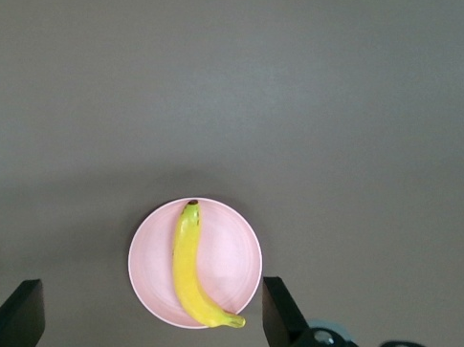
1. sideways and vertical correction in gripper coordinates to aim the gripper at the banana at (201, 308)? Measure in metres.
Right: 0.048 m, then down: 0.210 m.
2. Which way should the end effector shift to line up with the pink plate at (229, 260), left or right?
Right.
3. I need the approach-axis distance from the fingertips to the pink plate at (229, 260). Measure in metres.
0.379 m.
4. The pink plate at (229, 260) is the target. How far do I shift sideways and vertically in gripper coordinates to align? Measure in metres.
Right: 0.092 m, then down: 0.153 m.
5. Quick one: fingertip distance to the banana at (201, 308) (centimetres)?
40.6 cm.
